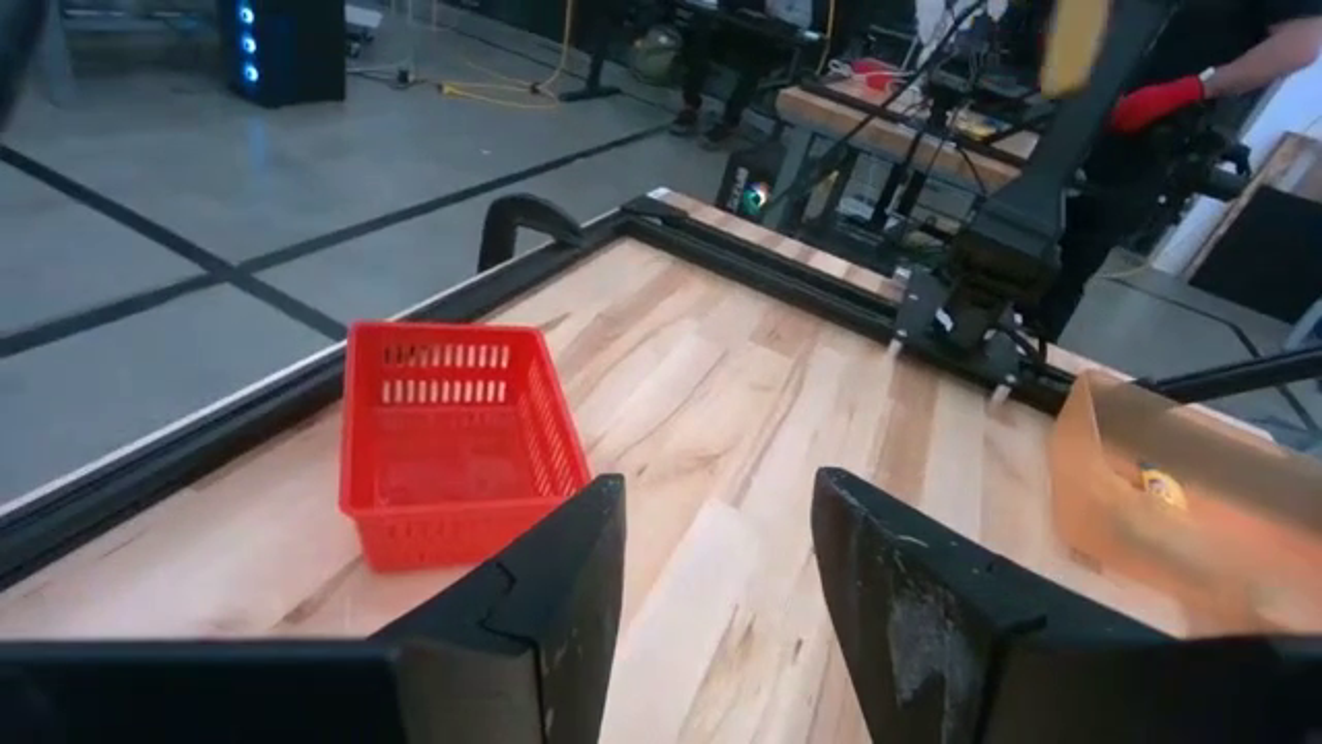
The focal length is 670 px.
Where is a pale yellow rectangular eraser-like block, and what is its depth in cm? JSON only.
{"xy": [1071, 29], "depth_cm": 18.9}
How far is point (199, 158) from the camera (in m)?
2.53
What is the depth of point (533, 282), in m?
0.60
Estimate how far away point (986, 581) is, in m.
0.07
